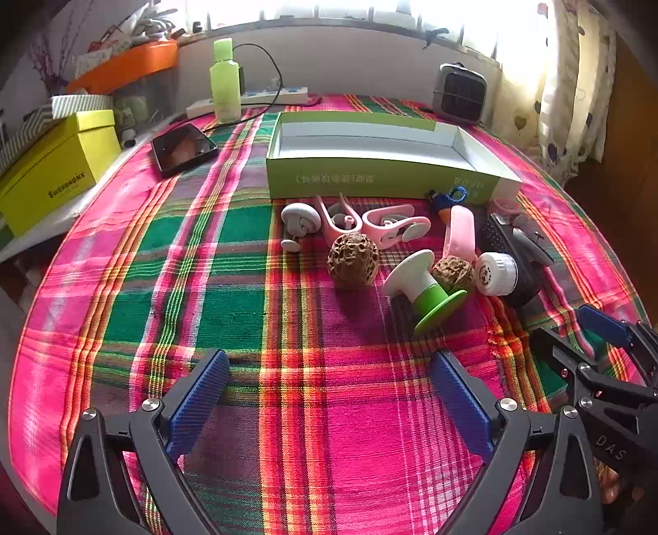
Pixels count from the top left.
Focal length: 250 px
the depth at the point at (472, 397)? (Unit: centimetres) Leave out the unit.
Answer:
7.2
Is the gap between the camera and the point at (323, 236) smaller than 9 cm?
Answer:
No.
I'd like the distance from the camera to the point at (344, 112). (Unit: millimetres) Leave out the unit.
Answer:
257
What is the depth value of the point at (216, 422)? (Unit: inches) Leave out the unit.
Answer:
3.7
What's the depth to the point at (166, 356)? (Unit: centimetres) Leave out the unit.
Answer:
11.0
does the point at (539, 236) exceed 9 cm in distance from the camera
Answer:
Yes.
